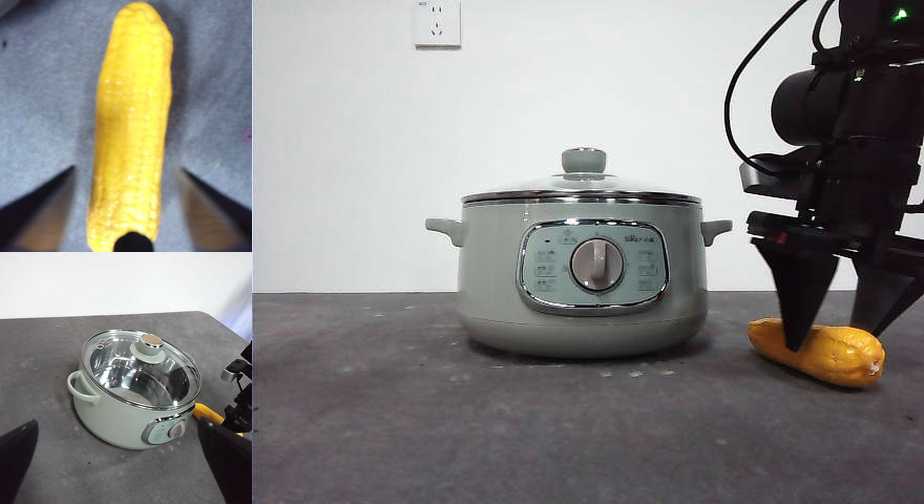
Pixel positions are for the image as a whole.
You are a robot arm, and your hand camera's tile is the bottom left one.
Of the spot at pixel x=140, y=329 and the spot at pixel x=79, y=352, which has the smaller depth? spot at pixel x=79, y=352
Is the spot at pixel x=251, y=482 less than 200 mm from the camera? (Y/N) Y.
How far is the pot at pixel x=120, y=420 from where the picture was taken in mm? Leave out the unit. 401
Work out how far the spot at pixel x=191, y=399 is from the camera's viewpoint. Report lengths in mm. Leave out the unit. 421
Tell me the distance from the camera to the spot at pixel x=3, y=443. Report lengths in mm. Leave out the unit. 98
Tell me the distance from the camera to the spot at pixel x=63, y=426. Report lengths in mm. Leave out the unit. 478
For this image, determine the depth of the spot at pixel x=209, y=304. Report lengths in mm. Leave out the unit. 1205
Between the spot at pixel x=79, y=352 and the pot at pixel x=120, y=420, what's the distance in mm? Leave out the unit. 337
